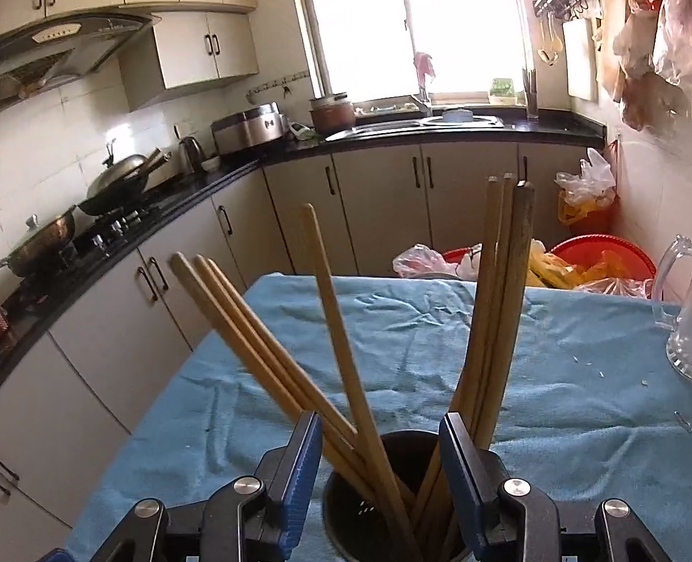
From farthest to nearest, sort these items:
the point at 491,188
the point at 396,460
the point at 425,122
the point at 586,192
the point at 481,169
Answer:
the point at 425,122
the point at 481,169
the point at 586,192
the point at 396,460
the point at 491,188

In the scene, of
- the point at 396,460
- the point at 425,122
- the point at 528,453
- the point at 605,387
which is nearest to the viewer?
the point at 396,460

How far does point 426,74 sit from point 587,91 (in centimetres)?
72.4

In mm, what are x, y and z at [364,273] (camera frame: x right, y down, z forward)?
(90, -35, 1671)

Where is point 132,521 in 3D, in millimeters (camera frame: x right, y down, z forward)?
(-54, 54, 56)

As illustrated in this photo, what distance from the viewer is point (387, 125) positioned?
5.048 ft

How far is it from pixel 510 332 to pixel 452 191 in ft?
4.182

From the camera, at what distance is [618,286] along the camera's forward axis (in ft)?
1.923

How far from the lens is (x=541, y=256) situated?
69.8cm

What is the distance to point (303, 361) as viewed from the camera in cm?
38.2

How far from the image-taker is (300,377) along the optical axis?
0.149 meters

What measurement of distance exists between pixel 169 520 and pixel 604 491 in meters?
0.287

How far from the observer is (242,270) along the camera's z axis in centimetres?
143.9

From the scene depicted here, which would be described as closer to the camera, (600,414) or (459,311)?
(600,414)

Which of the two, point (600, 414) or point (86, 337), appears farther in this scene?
point (86, 337)

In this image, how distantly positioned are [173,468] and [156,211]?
1.128 meters

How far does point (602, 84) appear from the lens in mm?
649

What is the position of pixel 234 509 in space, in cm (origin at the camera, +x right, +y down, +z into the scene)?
(-2.8, 5.2, 6.4)

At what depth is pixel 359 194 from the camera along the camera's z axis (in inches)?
56.84

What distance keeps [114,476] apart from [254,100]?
2121mm

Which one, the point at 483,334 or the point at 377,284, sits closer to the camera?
the point at 483,334

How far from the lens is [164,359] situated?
3.419 feet

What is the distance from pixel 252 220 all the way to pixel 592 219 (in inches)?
52.86
